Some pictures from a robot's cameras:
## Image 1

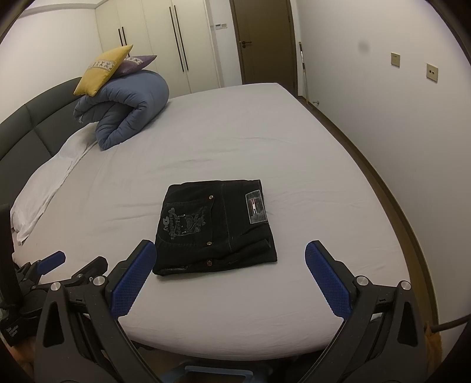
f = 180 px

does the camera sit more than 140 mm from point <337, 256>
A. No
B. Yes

B. Yes

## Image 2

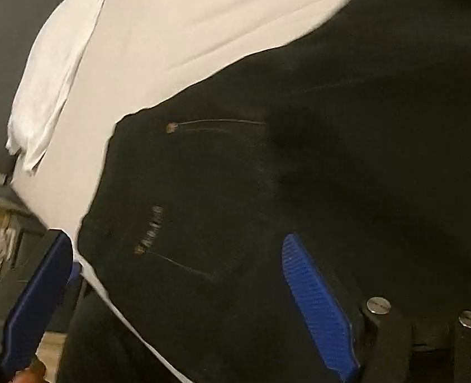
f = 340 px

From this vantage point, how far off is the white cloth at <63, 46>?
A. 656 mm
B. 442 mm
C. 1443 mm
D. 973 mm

D. 973 mm

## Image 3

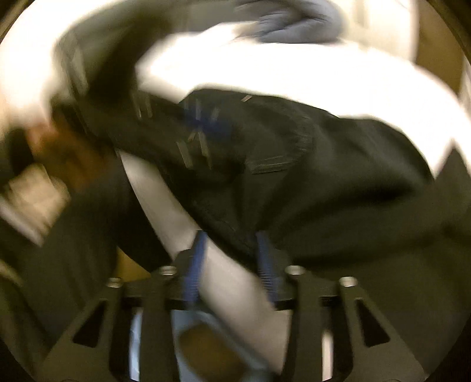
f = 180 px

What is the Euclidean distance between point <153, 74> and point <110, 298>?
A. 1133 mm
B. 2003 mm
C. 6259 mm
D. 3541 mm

A. 1133 mm

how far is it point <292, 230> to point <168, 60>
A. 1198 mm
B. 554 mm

A. 1198 mm

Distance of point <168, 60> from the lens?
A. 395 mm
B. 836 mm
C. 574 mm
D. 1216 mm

B. 836 mm

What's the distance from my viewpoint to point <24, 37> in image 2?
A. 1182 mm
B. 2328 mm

A. 1182 mm

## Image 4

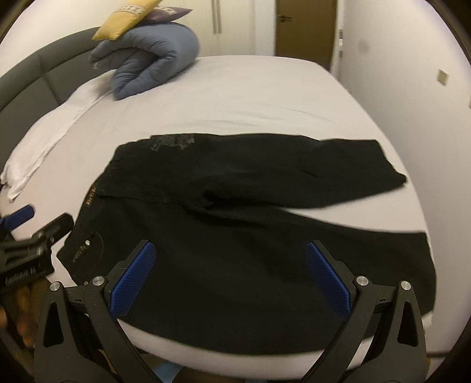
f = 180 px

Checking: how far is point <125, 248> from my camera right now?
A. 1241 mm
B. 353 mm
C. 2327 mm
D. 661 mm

B. 353 mm

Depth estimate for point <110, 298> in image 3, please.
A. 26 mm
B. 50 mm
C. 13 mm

B. 50 mm

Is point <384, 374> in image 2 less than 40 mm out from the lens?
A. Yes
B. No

B. No

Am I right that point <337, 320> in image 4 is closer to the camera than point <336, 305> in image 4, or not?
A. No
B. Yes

A. No

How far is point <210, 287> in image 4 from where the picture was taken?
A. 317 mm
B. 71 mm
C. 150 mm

A. 317 mm

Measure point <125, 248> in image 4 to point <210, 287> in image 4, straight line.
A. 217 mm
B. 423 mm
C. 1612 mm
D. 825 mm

A. 217 mm

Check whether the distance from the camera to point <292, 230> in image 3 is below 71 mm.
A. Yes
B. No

B. No

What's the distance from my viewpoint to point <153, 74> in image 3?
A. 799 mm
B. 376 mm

A. 799 mm

